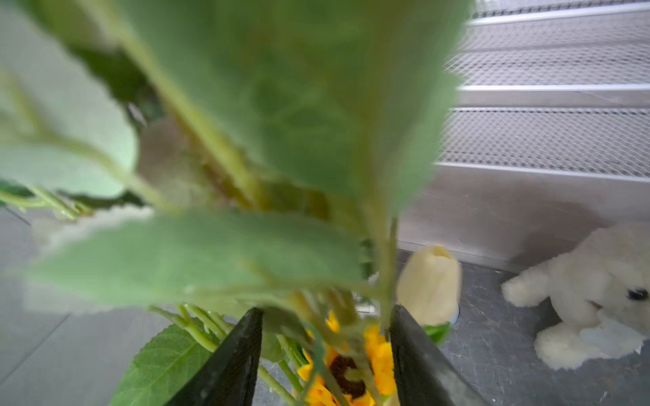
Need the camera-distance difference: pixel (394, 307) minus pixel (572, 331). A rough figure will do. Approximately -226 mm
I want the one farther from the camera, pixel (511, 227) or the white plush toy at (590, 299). Pixel (511, 227)
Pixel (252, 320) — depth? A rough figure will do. Approximately 85 mm
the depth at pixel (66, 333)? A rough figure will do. Approximately 314 mm
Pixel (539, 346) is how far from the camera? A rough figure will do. Approximately 347 mm
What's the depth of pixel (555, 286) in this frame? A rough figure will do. Approximately 330 mm
